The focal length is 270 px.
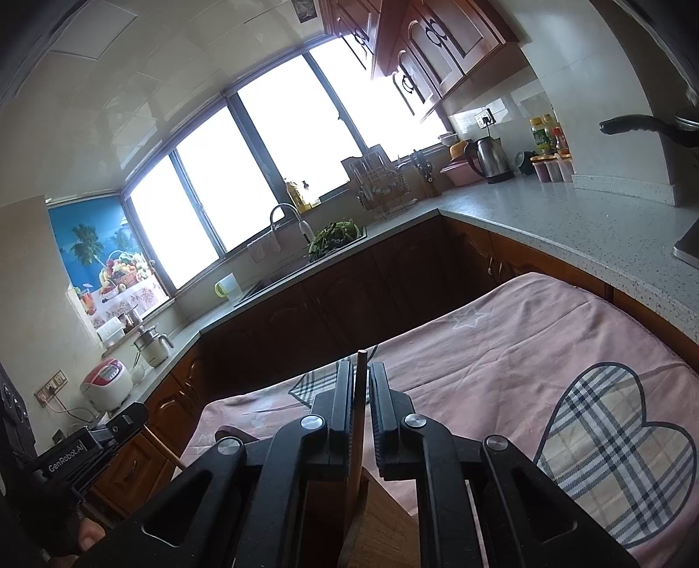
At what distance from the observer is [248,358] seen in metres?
1.41

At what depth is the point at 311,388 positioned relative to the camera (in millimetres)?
458

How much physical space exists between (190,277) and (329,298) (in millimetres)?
1515

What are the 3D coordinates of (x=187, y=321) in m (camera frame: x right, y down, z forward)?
(-1.405, 0.183, 1.939)

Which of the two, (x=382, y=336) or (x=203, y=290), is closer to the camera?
(x=382, y=336)

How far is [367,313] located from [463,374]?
0.99 m

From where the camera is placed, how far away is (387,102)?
1526 mm

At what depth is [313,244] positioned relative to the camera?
4.786ft

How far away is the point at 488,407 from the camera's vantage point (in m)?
0.26

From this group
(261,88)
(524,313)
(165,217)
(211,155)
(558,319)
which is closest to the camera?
(558,319)

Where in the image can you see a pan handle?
(638, 127)

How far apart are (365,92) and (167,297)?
2329 mm

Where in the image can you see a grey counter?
(568, 226)

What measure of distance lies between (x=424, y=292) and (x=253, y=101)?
185.0 cm

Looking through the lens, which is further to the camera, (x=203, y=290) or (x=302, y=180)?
(x=203, y=290)

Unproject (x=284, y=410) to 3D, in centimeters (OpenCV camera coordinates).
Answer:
(-12.5, 19.5, 43.4)

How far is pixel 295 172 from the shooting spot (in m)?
1.73

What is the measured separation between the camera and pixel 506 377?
0.28 metres

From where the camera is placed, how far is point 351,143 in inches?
64.89
